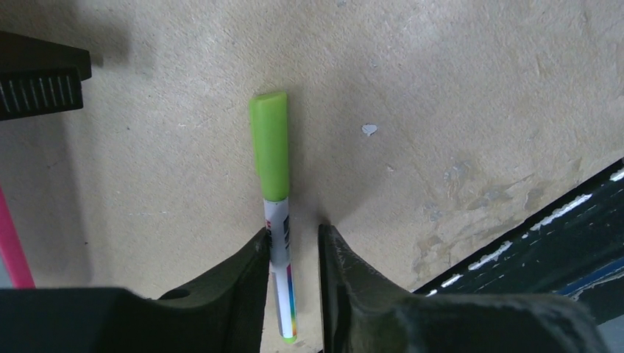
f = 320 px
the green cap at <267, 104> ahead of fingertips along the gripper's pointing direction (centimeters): 1
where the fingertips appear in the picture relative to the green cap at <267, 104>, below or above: below
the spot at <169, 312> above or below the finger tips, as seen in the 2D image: below
